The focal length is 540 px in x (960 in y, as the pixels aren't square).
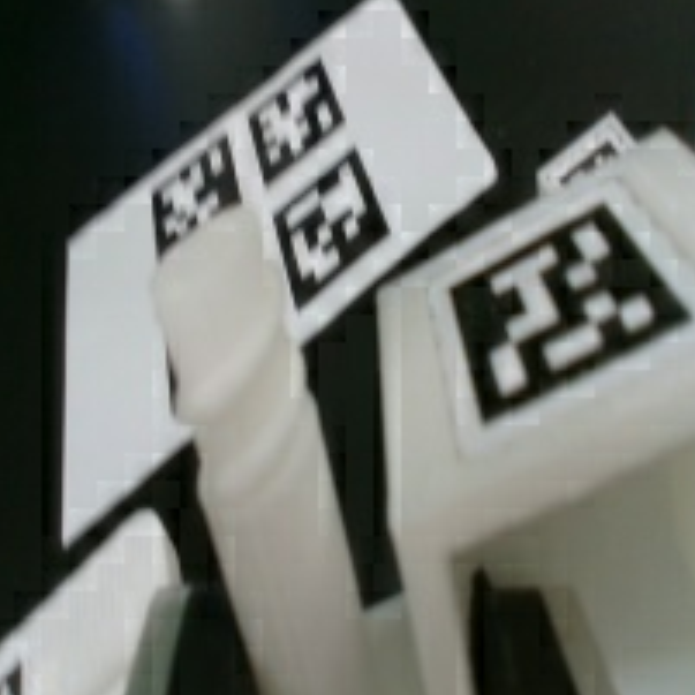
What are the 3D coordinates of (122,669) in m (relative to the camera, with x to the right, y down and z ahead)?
(-0.072, 0.058, 0.177)

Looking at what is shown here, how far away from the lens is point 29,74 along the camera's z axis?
0.460 metres

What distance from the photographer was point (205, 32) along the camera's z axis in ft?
1.281

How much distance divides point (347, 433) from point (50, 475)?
0.475 ft

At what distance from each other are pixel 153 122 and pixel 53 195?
71 mm

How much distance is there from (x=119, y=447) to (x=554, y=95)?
0.219m

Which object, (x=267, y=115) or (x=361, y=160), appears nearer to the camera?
(x=361, y=160)

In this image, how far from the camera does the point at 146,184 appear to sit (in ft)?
1.083

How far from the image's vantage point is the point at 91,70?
0.423 meters

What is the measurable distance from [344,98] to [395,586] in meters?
0.174

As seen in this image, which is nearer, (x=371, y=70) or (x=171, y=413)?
(x=171, y=413)

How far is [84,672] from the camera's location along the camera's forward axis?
181 mm

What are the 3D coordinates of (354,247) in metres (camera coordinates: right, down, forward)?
(0.003, -0.026, 0.253)

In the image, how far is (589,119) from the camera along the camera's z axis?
0.783 feet

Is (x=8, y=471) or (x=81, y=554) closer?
(x=81, y=554)

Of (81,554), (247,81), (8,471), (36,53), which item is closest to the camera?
(81,554)

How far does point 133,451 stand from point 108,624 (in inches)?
2.60

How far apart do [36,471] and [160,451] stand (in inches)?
2.68

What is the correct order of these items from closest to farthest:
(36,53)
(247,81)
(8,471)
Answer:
(8,471), (247,81), (36,53)

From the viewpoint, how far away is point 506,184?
239 mm

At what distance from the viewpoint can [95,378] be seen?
27.3cm

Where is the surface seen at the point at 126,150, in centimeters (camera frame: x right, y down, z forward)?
(-14.3, -7.2, 35.5)

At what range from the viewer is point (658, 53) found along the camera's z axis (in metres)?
0.241
